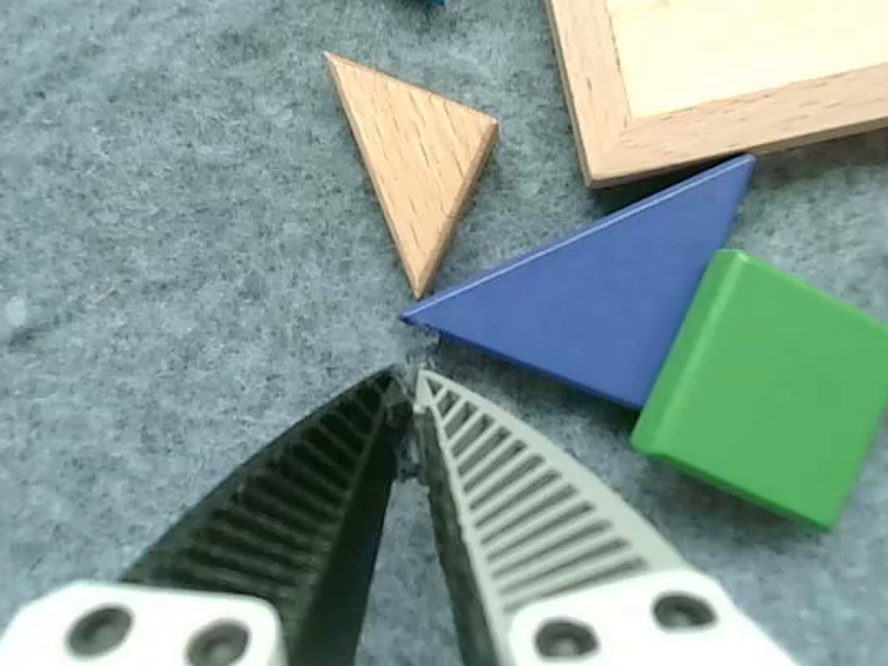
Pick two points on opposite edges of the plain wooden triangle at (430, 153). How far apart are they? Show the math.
Real size ≈ 2.5 cm
Edges: (368, 176), (498, 128)
Apparent size = √((498 - 368)² + (176 - 128)²) = 139 px
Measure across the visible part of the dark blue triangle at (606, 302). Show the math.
Real size ≈ 2.9 cm
Edges: (575, 233), (648, 392)
Apparent size = √((648 - 575)² + (392 - 233)²) = 175 px
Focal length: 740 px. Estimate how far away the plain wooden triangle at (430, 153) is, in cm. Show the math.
Distance from the camera = focal length · real size / apparent size = 740 · 2.5 / 139 = 13.3 cm
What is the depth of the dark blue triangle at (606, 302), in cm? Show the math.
Distance from the camera = focal length · real size / apparent size = 740 · 2.9 / 175 = 12.3 cm
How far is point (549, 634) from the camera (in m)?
0.071
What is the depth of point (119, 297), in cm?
14.3
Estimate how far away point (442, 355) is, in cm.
13.7
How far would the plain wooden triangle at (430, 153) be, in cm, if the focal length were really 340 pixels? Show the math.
Distance from the camera = focal length · real size / apparent size = 340 · 2.5 / 139 = 6.1 cm
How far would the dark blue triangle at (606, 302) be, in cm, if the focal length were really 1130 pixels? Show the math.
Distance from the camera = focal length · real size / apparent size = 1130 · 2.9 / 175 = 18.7 cm
